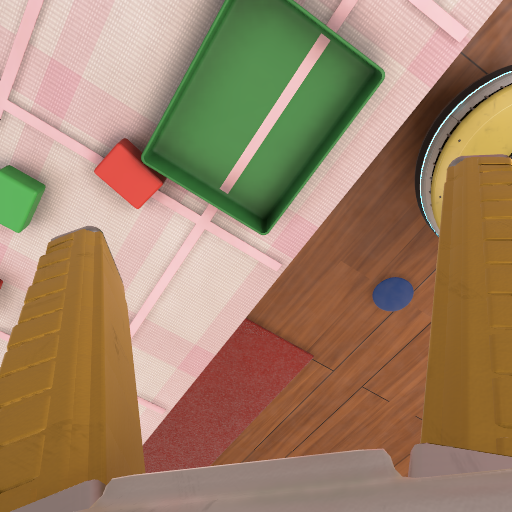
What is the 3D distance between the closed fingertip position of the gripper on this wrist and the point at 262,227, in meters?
0.49

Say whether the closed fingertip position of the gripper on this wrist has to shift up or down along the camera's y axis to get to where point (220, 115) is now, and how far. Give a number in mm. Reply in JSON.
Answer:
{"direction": "up", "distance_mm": 177}

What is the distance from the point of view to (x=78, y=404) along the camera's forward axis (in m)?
0.08

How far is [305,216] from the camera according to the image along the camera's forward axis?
0.68 meters

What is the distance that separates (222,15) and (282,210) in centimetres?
24.8

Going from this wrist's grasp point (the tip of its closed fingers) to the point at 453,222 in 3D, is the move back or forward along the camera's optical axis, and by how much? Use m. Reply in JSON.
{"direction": "back", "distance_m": 0.052}

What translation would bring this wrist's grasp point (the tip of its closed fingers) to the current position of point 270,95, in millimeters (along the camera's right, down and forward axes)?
(13, -199, 426)

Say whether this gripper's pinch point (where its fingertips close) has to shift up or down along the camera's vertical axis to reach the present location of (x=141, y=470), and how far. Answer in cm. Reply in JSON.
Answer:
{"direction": "down", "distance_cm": 5.6}

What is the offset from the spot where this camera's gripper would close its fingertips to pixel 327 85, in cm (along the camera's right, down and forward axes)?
(8.6, -20.8, 41.7)

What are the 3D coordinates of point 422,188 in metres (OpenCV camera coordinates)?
(0.393, -0.159, 1.076)

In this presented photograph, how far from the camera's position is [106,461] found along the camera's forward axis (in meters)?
0.07

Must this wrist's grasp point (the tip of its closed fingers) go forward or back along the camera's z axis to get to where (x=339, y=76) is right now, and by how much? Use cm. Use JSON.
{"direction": "forward", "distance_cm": 41.1}

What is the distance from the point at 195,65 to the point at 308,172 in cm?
19.5

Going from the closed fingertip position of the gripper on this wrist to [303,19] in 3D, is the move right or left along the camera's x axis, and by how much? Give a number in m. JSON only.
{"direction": "right", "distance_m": 0.051}

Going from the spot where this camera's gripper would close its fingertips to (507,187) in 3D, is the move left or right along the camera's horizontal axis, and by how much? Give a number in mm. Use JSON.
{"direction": "right", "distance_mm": 61}

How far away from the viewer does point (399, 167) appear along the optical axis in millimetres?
1267

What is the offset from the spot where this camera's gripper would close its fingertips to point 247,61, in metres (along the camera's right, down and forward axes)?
(-0.017, -0.235, 0.407)

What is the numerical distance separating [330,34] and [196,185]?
25.6cm

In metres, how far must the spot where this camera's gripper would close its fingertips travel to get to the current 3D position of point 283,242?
0.53

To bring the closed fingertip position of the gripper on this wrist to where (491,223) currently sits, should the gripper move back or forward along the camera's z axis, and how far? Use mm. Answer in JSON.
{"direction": "back", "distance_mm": 61}
